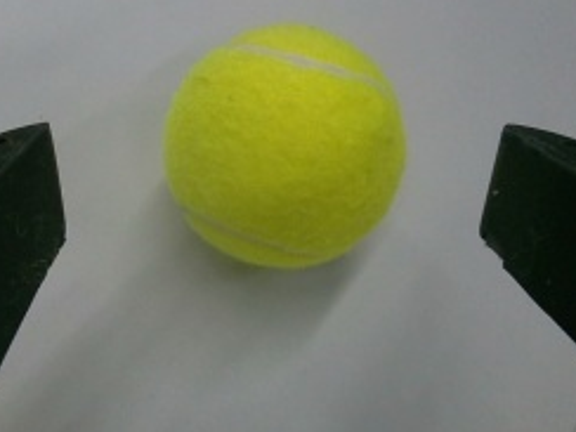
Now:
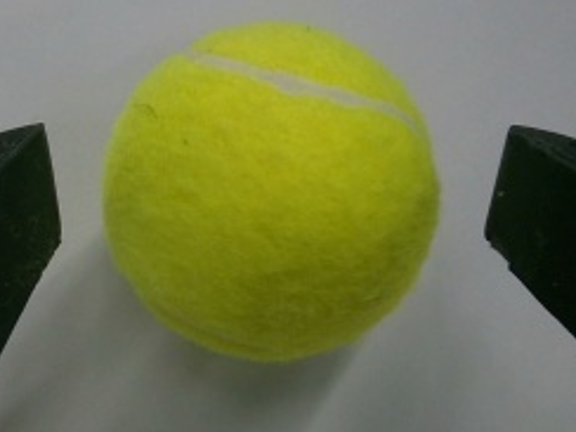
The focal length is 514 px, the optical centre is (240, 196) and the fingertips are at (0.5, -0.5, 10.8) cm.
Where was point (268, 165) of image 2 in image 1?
[285, 111]
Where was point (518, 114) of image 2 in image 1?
[487, 108]
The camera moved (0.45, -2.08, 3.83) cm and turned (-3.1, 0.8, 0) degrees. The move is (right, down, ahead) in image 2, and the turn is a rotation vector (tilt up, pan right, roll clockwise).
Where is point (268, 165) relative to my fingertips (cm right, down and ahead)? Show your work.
In image 1: (285, 111)
Lens distortion: small
Corrected for the turn = (285, 111) rotated by (3.1, -0.8, 0) degrees = (278, 82)
Parallax in y = 82 - 165 = -83 px
Pixels from centre = 82 - 196 = -114 px
Depth = (focal length · move down - pixels from centre · move ahead) / parallax = (514 · (-2.08) - (-114) · 3.83) / (-83) = (-1069.12 - (-436.62)) / (-83) = -632.5 / (-83) = 7.6 cm
Right of the camera = (x - centre x) · depth / focal length = (268 - 240) · 7.6 / 514 = 0.4 cm
Down from the camera = (y - centre y) · depth / focal length = (165 - 196) · 7.6 / 514 = -0.5 cm
Offset = (right, down, depth) - fingertips = (0.4, -0.5, 7.6) - (0.5, -0.5, 10.8) = (-0.1, 0.0, -3.2) cm
Is that point where the fingertips would close? maybe
